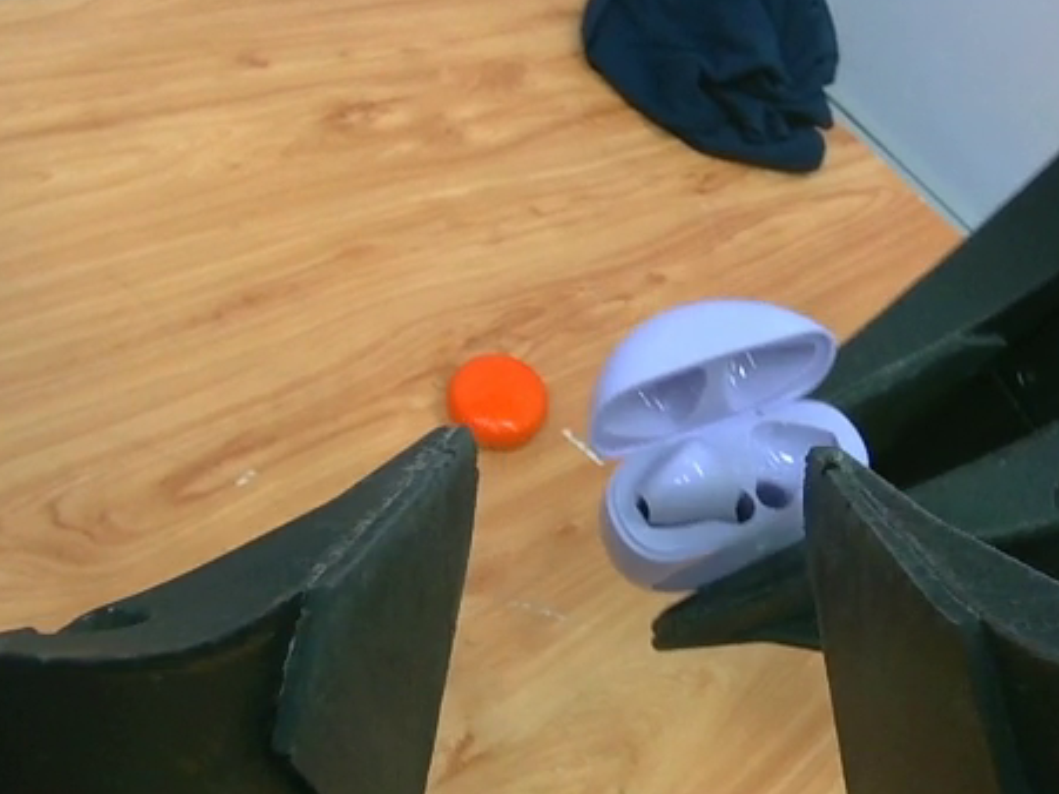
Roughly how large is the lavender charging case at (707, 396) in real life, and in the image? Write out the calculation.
Actual size ≈ 4.5 cm
Edge pixels: (682, 305), (753, 559)
Size in the image = √((753 − 682)² + (559 − 305)²) = 264 px
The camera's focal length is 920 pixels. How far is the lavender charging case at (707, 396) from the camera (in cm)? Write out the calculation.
Depth = focal length × actual size ÷ size in the image = 920 × 4.5 ÷ 264 = 15.7 cm
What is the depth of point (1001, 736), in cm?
6.8
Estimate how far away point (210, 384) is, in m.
0.416
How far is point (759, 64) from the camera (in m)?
0.635
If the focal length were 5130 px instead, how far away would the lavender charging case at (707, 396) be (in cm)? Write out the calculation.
Depth = focal length × actual size ÷ size in the image = 5130 × 4.5 ÷ 264 = 87.4 cm
